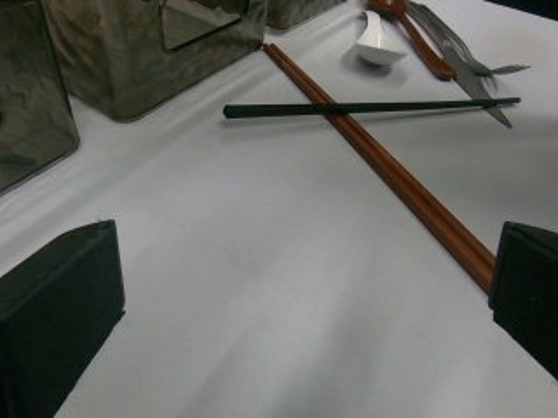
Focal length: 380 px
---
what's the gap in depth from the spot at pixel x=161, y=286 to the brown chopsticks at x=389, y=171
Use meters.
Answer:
0.06 m.
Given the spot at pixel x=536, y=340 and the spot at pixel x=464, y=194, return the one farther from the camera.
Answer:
The spot at pixel x=464, y=194.
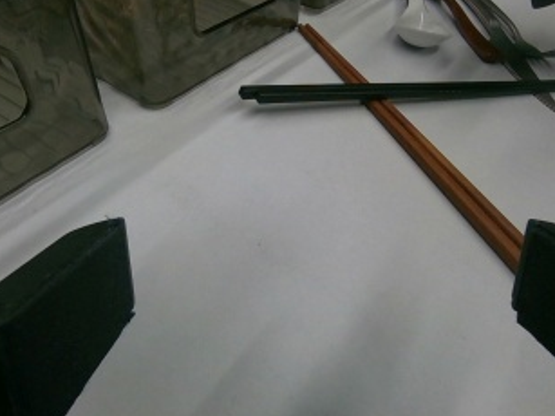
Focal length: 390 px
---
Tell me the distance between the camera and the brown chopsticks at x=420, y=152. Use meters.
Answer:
0.21 m.
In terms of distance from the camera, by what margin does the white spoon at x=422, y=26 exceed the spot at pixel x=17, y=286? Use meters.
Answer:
0.22 m.
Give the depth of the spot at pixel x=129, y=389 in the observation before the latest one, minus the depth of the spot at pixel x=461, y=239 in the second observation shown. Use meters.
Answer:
-0.06 m.
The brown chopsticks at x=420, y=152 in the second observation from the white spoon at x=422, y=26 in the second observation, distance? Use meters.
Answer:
0.13 m.
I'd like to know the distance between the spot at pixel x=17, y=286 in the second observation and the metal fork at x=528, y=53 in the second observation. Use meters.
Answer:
0.37 m.
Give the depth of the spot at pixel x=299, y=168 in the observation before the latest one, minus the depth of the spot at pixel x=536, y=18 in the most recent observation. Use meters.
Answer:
-0.15 m.
